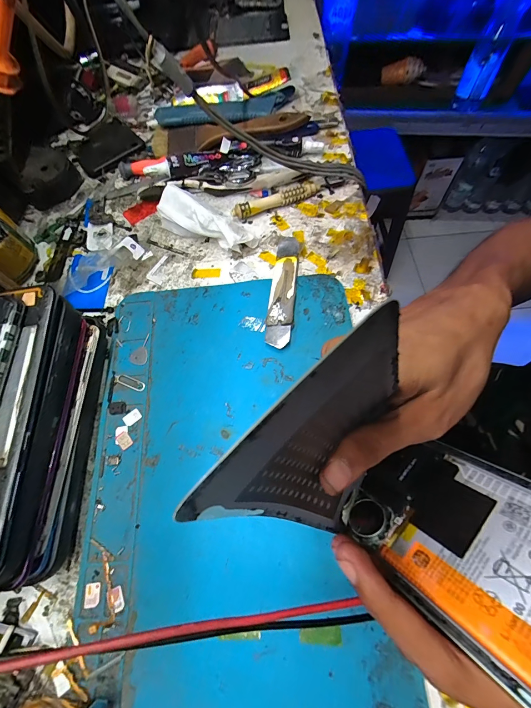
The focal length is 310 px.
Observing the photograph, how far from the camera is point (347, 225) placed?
0.29 metres

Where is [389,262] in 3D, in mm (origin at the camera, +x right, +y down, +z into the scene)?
(526, -390, 1308)

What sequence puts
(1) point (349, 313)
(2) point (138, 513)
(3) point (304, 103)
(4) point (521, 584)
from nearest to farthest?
1. (4) point (521, 584)
2. (2) point (138, 513)
3. (1) point (349, 313)
4. (3) point (304, 103)

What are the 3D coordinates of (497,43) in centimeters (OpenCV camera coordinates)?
(56.8, -76.0, 75.5)

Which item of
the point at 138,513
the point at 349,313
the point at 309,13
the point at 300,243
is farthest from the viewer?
the point at 309,13

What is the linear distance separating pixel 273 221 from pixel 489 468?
0.860ft

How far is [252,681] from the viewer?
0.17 metres

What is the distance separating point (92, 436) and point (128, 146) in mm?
321

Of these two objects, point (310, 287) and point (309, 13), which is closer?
point (310, 287)

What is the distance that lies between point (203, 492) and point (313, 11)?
0.70 meters

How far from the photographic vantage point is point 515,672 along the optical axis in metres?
0.11

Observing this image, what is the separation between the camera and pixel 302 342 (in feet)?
0.82

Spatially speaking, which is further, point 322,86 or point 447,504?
point 322,86

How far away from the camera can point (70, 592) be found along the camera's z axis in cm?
19.2

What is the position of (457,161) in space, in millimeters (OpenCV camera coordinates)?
(706, -708, 1135)

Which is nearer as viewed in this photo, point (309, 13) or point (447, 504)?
point (447, 504)

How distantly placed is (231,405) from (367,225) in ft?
0.69

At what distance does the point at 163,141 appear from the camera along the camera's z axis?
13.68 inches

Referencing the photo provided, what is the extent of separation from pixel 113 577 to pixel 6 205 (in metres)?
0.37

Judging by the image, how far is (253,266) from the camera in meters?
0.28

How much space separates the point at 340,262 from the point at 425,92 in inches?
45.93

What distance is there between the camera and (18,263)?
279mm

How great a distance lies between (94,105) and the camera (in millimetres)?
406
